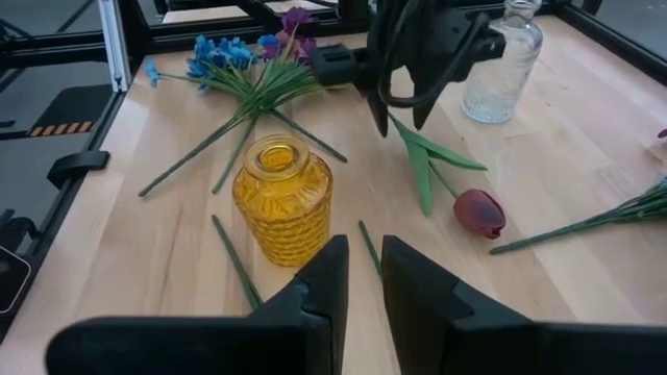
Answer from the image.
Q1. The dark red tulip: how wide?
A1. Roughly 4.5 centimetres

